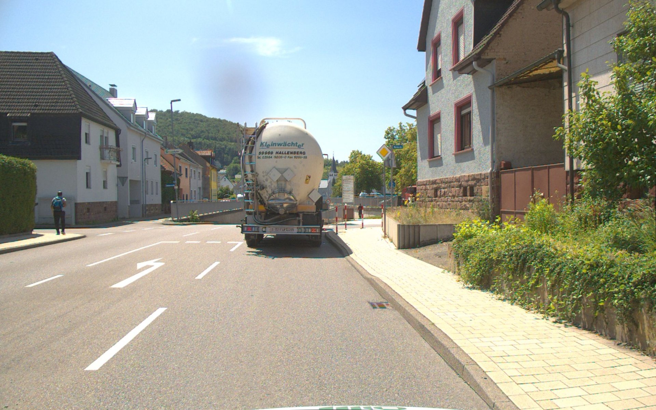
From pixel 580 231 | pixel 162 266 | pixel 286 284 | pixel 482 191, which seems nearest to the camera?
pixel 580 231

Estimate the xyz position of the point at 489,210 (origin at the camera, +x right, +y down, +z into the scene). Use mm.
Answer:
(4529, 252, 15983)

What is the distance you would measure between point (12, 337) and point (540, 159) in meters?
13.5

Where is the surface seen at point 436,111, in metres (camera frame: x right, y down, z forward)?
(4.06, -3.38, 21.75)

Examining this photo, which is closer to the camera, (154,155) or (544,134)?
(544,134)

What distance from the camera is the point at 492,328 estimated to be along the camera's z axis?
239 inches

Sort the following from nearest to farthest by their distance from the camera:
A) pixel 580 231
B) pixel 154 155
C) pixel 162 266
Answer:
pixel 580 231
pixel 162 266
pixel 154 155

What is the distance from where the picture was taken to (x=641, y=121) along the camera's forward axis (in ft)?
23.0

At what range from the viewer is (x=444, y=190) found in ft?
67.9

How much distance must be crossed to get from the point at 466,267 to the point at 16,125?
1354 inches

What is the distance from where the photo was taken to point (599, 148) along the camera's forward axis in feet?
24.5

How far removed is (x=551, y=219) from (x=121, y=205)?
43568 millimetres

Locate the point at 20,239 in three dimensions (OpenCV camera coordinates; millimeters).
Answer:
(-10948, 1254, 19319)

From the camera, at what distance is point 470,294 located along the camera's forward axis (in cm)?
820

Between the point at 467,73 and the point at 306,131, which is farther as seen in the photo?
the point at 467,73

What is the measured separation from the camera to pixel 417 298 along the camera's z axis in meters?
7.99

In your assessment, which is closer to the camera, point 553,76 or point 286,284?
point 286,284

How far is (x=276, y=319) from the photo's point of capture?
725 centimetres

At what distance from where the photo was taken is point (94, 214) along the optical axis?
3832cm

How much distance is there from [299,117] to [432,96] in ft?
25.6

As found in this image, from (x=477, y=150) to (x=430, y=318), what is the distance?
11.4 meters

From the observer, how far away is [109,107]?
47.0 meters

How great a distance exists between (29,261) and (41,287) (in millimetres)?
4967
